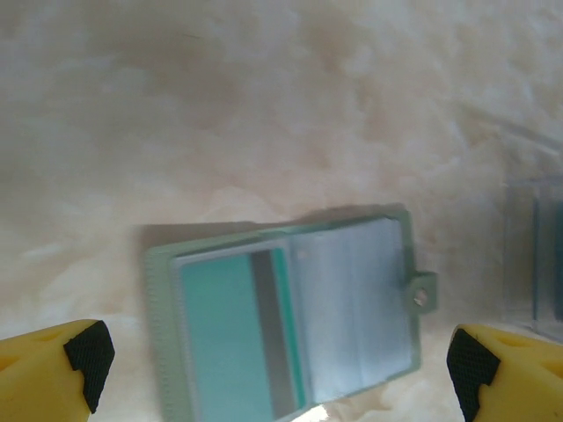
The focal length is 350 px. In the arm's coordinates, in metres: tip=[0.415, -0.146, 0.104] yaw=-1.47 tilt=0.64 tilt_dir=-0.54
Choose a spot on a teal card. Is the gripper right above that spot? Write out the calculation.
Teal card: at (221, 334)
Where the gripper would land: (212, 292)
Offset right in the image ≈ 0.005 m
Offset up in the image ≈ -0.020 m
Image right, in the arm's axes = (cos(yaw), sin(yaw)) = (cos(-1.47), sin(-1.47)) = (0.101, -0.995)
Image up, in the arm's axes = (-sin(yaw), cos(yaw)) = (0.995, 0.101)
Move = offset right × image right + offset up × image up = 0.005 × (0.101, -0.995) + (-0.020) × (0.995, 0.101) = (-0.019, -0.007) m
Target = tip + move = (0.415, -0.146) + (-0.019, -0.007) = (0.396, -0.153) m
Length of the move = √((-0.019)² + (-0.007)²) = 0.02025 m
Lined up (within 0.02 m)? 0.02025 ≥ 0.02, so no
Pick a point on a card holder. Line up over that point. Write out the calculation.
Card holder: at (352, 300)
Where the gripper would land: (212, 292)
Offset right in the image ≈ 0.082 m
Offset up in the image ≈ -0.010 m
Image right, in the arm's axes = (cos(yaw), sin(yaw)) = (cos(-1.47), sin(-1.47)) = (0.101, -0.995)
Image up, in the arm's axes = (-sin(yaw), cos(yaw)) = (0.995, 0.101)
Move = offset right × image right + offset up × image up = 0.082 × (0.101, -0.995) + (-0.010) × (0.995, 0.101) = (-0.002, -0.083) m
Target = tip + move = (0.415, -0.146) + (-0.002, -0.083) = (0.413, -0.229) m
Length of the move = √((-0.002)² + (-0.083)²) = 0.083 m
Lined up already (within 0.02 m)? 0.083 ≥ 0.02, so no
